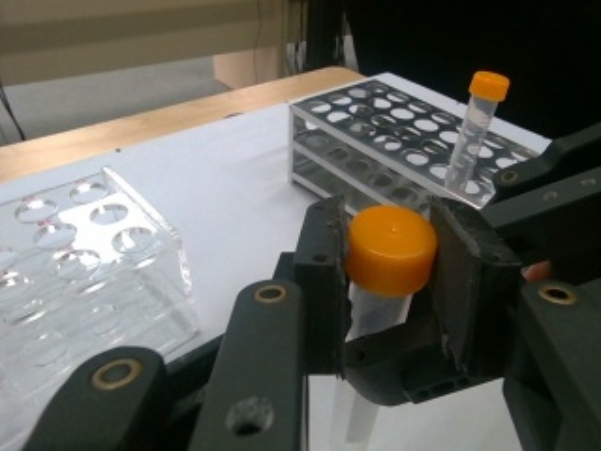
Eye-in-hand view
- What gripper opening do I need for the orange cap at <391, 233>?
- 0.02 m.
